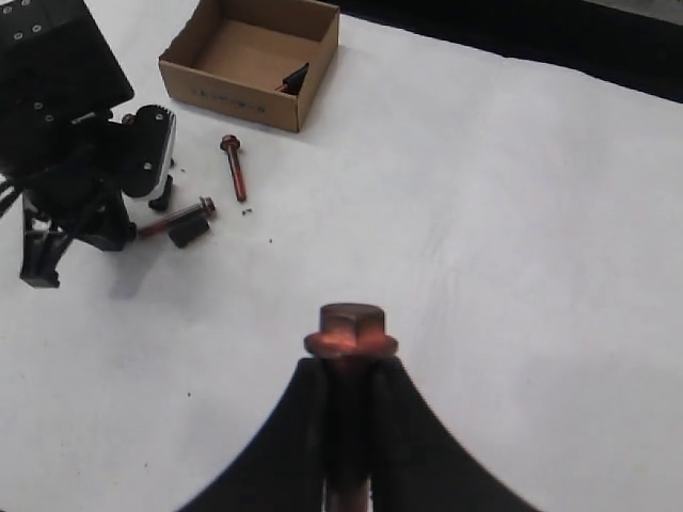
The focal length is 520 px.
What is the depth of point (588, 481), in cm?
39.4
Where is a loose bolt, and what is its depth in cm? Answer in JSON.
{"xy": [233, 166], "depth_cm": 51.9}
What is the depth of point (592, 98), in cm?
58.6
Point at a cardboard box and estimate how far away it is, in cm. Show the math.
Position in the image: (251, 54)
Edge pixels: (178, 33), (326, 72)
Size in pixels = sqrt((326 - 178)^2 + (72 - 33)^2) = 153 px
Actual size: about 16.0 cm
Depth = focal length * actual size / size in pixels = 520 * 16.0 / 153 = 54.4 cm
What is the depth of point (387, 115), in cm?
56.8
